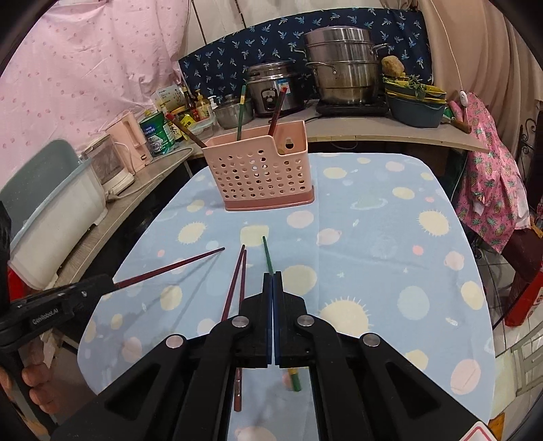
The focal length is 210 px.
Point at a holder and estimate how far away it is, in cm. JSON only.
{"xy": [261, 170], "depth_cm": 35.8}
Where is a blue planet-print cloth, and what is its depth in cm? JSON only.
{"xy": [373, 237], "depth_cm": 29.9}
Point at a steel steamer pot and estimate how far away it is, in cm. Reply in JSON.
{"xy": [343, 64], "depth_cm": 53.5}
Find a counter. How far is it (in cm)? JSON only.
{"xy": [373, 132], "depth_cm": 52.9}
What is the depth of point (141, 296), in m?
0.308
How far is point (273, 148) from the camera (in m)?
0.326
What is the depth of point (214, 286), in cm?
29.9
